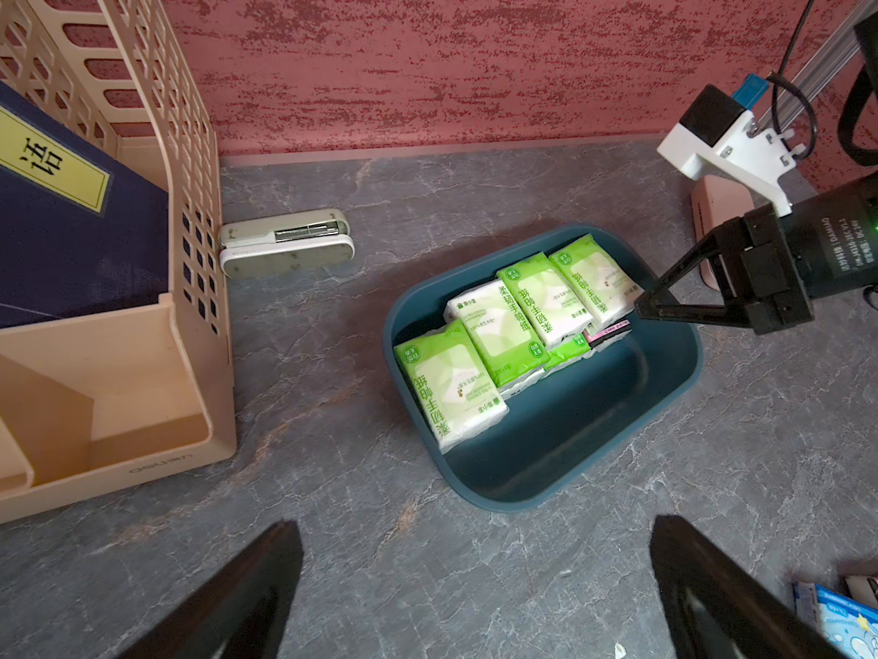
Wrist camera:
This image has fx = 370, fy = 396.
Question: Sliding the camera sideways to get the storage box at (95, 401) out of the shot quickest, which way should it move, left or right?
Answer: Right

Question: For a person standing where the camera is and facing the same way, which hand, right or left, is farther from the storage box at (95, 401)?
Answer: Right

